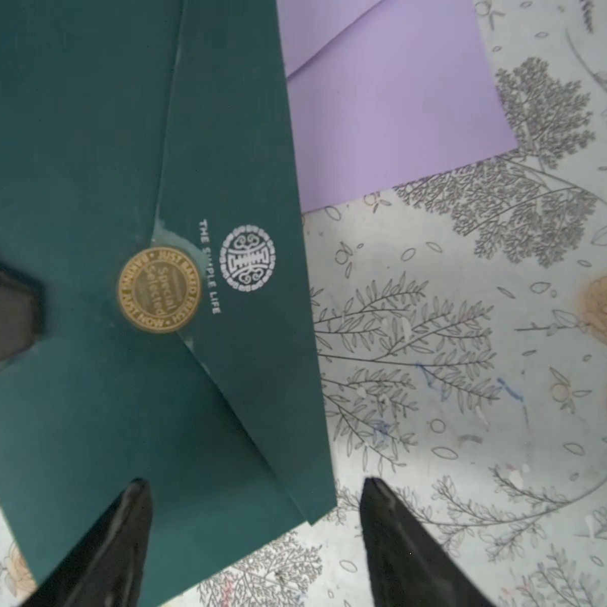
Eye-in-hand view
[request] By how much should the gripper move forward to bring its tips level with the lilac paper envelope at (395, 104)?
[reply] It's 0.118 m.
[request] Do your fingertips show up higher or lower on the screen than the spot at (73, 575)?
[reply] The fingertips are higher in the picture.
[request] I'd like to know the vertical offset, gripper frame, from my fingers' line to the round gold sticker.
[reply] Move 0.046 m up.
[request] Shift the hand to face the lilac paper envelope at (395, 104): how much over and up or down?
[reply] About 0.063 m to the right and 0.095 m up.
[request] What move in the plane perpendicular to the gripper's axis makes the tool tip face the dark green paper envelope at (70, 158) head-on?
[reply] You'd go 0.049 m to the left and 0.080 m up.
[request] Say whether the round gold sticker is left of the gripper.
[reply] yes
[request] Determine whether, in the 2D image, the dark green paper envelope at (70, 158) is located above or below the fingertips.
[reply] The dark green paper envelope at (70, 158) appears above the fingertips in the 2D image.
